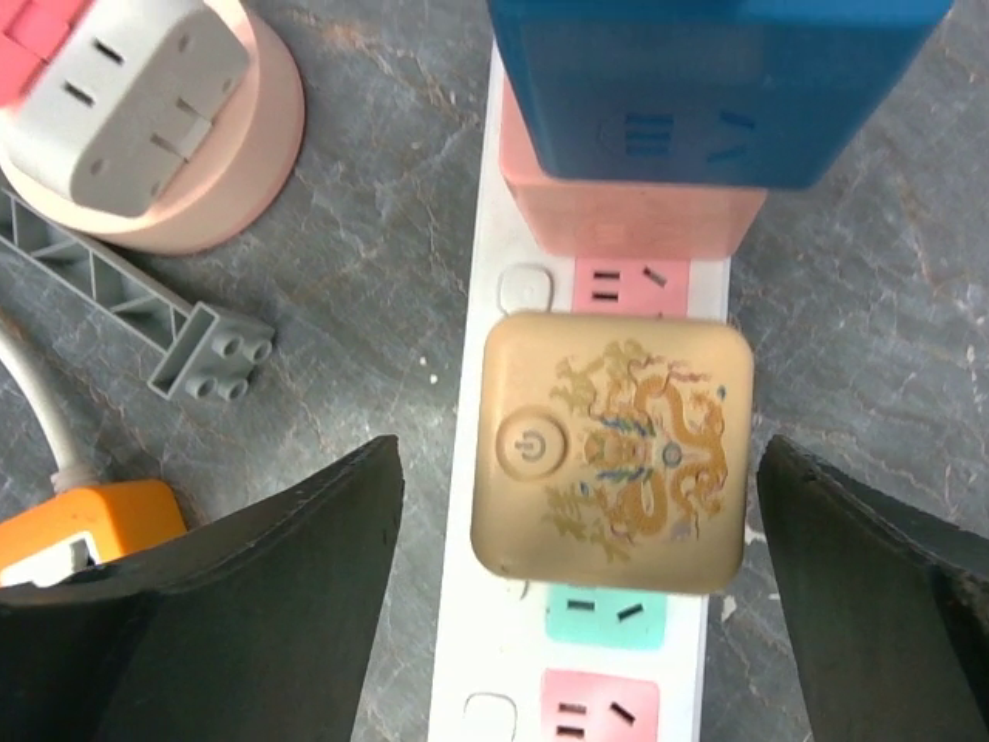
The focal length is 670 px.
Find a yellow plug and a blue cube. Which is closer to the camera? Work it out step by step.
Yellow plug: pixel (105, 521), depth ≈ 20.9 cm
Blue cube: pixel (679, 91), depth ≈ 9.7 cm
Compare the depths: 9.7 < 20.9
Closer to the camera: blue cube
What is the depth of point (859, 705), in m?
0.10
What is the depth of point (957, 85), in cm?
22.2
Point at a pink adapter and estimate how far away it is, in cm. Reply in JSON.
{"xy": [592, 220], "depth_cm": 16.3}
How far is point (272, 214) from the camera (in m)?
0.24
